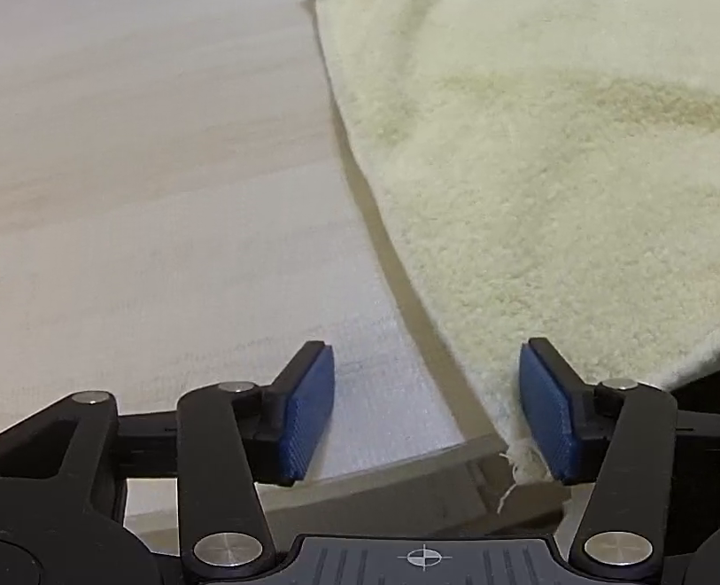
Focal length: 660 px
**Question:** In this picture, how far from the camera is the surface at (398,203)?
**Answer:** about 0.214 meters

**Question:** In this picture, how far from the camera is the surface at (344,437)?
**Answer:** about 0.169 meters

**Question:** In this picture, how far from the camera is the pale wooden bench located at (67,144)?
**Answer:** about 0.253 meters

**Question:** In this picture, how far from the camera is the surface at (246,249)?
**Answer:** about 0.210 meters

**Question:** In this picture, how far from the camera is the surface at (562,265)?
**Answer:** about 0.193 meters

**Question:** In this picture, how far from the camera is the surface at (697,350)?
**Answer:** about 0.159 meters

